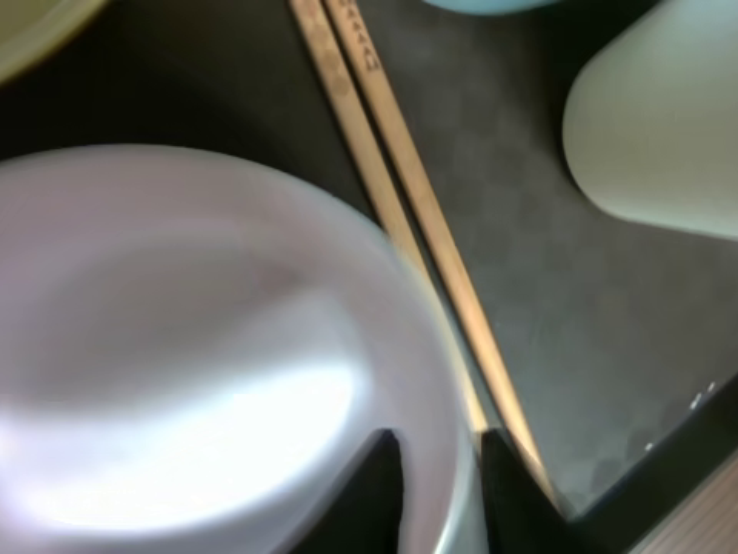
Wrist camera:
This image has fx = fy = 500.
Lateral offset, tool tip to the white bowl @ <171, 354>?
[1] right 2.7 in
[2] left 2.7 in
2
What is the forward (approach-axis) distance from the jaw tips to the white bowl @ <171, 354>?
[1] 0.4 in
[2] 2.8 in
[3] 1.4 in
[4] 0.7 in
3
